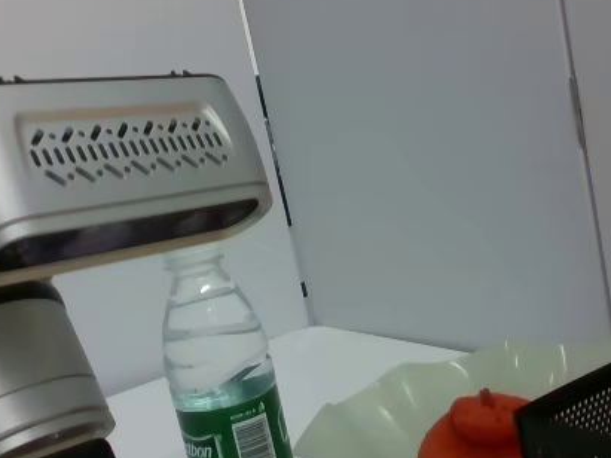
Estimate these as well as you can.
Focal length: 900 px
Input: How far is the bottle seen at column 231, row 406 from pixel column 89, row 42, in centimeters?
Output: Approximately 50.0 centimeters
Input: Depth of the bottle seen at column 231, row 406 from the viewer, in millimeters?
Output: Approximately 489 millimeters
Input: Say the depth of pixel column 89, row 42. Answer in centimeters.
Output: Approximately 87.2 centimeters
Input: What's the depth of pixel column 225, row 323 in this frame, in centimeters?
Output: Approximately 49.4 centimeters
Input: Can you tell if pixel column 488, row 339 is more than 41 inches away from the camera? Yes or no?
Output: No
